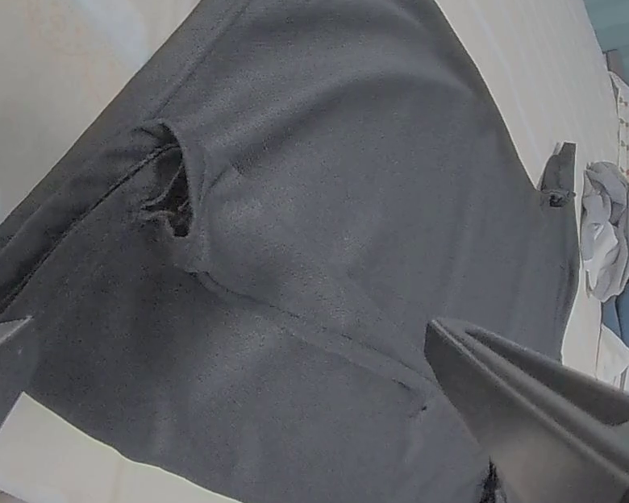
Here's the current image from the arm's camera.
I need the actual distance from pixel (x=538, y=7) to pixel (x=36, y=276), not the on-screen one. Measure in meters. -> 0.729 metres.
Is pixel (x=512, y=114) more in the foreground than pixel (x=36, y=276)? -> No.
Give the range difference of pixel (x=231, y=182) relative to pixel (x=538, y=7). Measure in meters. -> -0.398 metres.
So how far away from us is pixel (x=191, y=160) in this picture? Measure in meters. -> 0.141 metres.
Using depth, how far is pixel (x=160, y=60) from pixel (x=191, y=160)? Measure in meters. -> 0.040 metres.
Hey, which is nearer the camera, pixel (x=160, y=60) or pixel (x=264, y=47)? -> Pixel (x=160, y=60).
